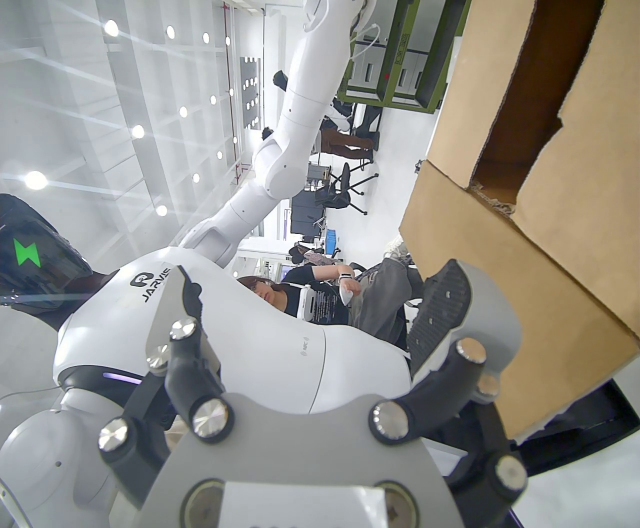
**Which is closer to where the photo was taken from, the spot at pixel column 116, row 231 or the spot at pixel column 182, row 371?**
The spot at pixel column 182, row 371.

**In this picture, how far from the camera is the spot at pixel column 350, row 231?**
393 cm.

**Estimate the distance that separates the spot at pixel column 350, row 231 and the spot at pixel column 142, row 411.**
395 cm.

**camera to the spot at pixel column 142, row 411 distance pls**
7 cm.

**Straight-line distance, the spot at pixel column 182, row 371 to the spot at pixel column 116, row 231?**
427 cm.

